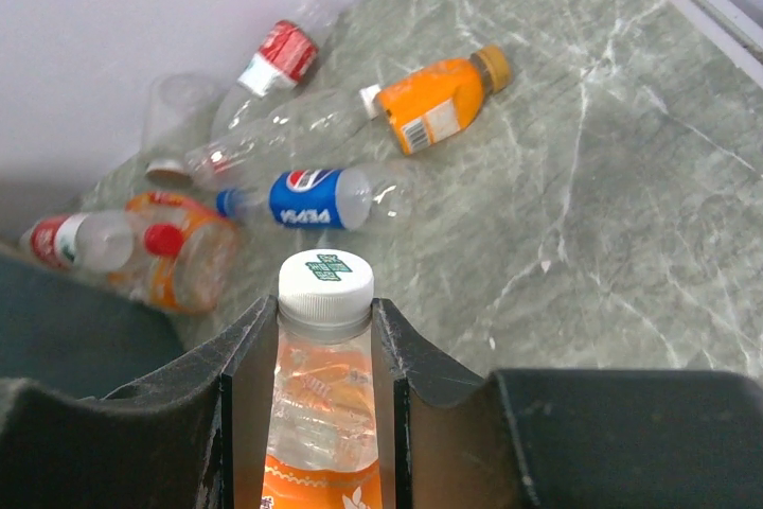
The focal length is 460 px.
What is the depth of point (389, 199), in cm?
40.0
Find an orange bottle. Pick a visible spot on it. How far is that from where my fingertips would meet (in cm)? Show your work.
Where the fingertips would meet: pixel (327, 310), depth ~ 14.9 cm
Orange bottle: pixel (431, 103), depth ~ 39.5 cm
Ahead = object depth - fingertip depth = 39.5 - 14.9 = 24.6 cm
Right of the fingertips ~ 8.0 cm
Down from the fingertips ~ -14.7 cm
Total distance = sqrt(ahead**2 + right**2 + down**2) = sqrt(24.6**2 + 8.0**2 + (-14.7)**2) = 29.8 cm
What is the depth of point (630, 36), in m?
0.392
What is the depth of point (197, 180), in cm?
49.2
